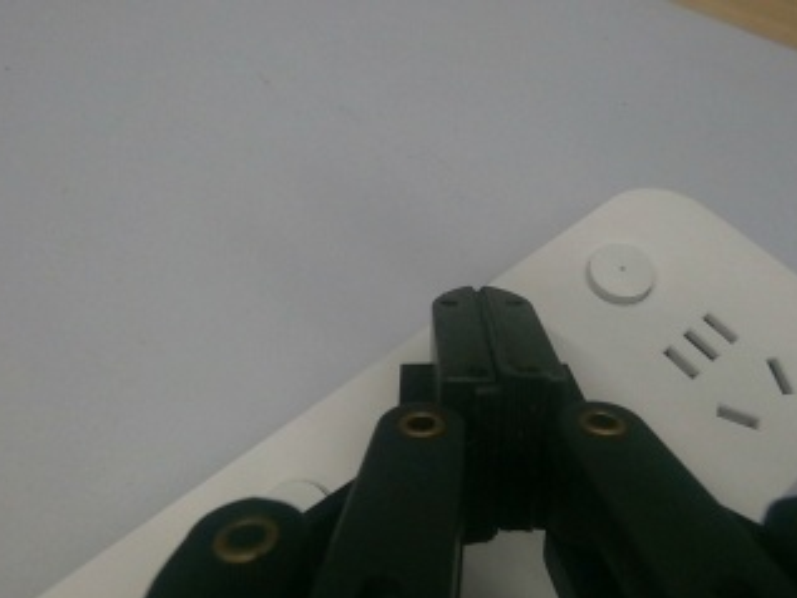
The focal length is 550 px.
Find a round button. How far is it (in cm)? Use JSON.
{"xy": [619, 275], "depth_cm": 11.7}
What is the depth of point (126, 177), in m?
0.174
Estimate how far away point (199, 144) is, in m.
0.181
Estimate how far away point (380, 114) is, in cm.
18.7
